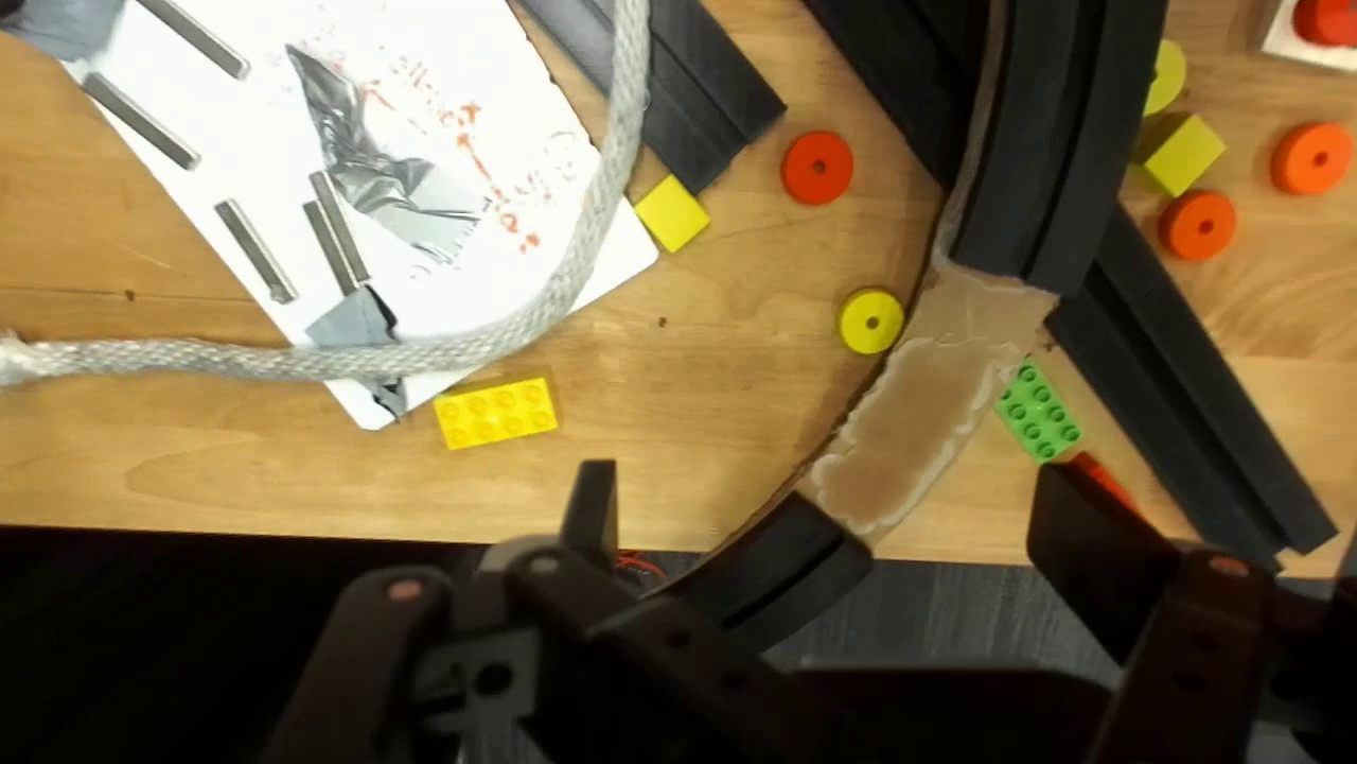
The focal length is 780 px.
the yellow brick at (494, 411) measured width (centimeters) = 3.3
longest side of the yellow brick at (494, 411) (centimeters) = 6.9
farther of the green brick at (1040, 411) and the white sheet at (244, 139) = green brick
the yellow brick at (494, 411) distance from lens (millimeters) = 448
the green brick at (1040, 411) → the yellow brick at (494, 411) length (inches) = 12.6
